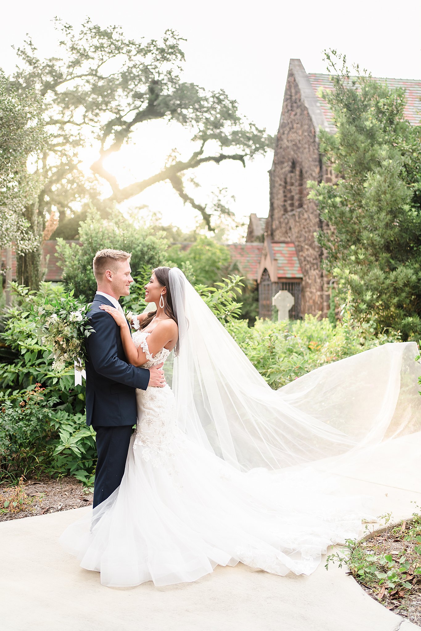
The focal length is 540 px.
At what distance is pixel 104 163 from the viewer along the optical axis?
91.7ft

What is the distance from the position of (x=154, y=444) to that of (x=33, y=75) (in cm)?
2504

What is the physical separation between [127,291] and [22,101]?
12.9 meters

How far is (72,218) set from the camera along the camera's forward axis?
2820 cm

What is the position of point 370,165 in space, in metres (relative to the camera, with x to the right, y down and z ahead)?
(2.51, -2.35, 8.52)

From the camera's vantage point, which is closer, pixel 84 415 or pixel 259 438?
pixel 259 438

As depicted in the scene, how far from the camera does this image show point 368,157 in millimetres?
8508

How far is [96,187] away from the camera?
28562 mm

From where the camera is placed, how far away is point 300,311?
20469mm

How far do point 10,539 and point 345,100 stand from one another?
8054 mm

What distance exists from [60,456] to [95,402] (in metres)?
2.28

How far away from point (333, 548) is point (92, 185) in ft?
88.4

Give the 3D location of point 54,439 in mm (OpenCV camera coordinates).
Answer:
(-1665, 1328, 5797)

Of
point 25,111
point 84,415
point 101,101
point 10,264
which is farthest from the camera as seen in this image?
point 101,101

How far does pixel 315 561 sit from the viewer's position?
352cm

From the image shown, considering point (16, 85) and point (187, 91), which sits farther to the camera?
point (187, 91)

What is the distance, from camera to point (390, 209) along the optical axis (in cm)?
809

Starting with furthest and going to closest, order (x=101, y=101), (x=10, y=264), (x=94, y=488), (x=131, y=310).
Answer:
(x=101, y=101) → (x=10, y=264) → (x=131, y=310) → (x=94, y=488)

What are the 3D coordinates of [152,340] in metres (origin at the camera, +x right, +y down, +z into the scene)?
(-0.40, 0.18, 3.74)

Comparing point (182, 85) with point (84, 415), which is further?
point (182, 85)

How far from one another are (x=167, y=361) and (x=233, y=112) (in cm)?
2600

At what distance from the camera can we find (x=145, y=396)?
3.77 m

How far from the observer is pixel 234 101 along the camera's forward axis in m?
28.1
